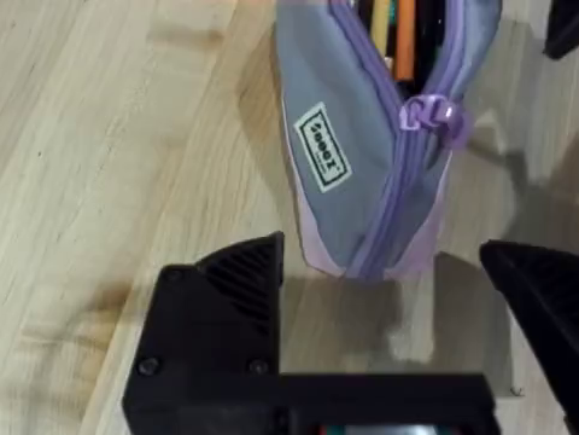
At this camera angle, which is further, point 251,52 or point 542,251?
point 251,52

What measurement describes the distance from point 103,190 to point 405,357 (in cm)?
19.5

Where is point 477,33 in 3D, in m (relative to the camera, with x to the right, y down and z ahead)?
(0.083, -0.081, 0.196)

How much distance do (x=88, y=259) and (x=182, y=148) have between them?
8.3cm

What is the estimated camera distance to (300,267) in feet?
0.822

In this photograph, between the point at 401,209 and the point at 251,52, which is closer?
the point at 401,209

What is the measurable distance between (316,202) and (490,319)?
4.89 inches

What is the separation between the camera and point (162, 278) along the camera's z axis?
0.164 metres

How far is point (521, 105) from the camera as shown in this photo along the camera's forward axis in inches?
11.55

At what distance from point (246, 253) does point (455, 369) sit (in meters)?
0.145

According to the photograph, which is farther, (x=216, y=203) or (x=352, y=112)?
(x=216, y=203)

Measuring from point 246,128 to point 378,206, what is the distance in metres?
0.114

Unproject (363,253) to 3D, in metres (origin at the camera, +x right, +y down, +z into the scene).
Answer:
(0.035, 0.017, 0.208)

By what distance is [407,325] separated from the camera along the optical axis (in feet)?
0.813

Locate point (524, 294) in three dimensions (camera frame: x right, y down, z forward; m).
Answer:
(0.096, 0.031, 0.180)

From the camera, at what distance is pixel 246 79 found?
280mm

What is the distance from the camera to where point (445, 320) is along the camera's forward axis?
0.251 meters

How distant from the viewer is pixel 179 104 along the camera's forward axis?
0.271m

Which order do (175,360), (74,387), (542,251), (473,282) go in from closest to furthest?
1. (175,360)
2. (542,251)
3. (74,387)
4. (473,282)

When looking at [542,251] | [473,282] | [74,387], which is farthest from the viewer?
[473,282]

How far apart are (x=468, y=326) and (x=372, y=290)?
2.30 inches

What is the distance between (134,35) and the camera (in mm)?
281

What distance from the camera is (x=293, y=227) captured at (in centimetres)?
25.7
